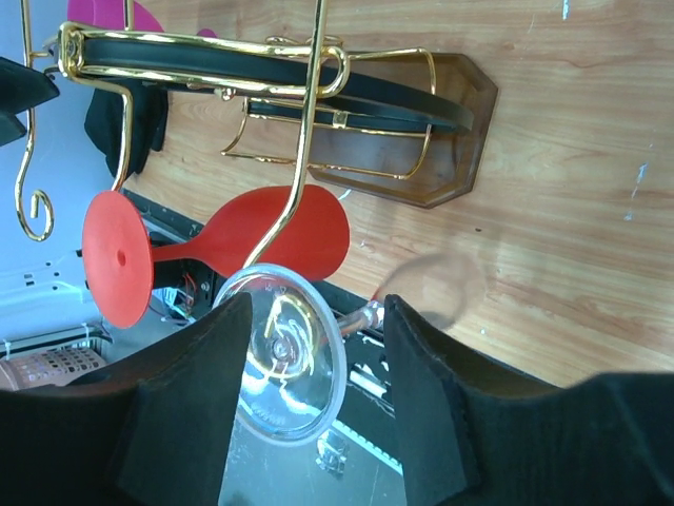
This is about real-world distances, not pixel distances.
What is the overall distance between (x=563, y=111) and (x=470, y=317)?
0.190 meters

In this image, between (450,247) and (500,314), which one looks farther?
(450,247)

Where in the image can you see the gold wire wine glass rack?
[457, 117]

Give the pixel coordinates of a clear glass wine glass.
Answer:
(280,365)

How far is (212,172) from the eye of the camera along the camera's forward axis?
2.009 feet

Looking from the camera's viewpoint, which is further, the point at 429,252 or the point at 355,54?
the point at 355,54

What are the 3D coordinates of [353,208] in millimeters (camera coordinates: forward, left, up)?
(454, -21, 46)

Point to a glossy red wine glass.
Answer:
(303,234)

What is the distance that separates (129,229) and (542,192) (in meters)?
0.304

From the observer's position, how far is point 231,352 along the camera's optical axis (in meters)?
0.122

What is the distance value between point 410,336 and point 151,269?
0.149 metres

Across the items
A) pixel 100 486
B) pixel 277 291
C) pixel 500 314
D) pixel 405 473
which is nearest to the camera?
pixel 100 486

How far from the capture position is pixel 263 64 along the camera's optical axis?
164mm

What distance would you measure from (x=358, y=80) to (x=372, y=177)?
0.251 m

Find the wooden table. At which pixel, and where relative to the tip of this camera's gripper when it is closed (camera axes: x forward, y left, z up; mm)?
(569,210), offset (172, -192, 51)

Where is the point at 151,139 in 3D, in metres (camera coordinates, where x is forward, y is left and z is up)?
(0.695, 0.312, 0.189)

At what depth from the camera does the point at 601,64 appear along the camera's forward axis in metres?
0.299

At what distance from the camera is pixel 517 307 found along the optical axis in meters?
0.352

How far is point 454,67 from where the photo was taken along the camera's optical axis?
36.4cm

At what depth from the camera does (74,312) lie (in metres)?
0.878

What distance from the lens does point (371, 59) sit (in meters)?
0.417
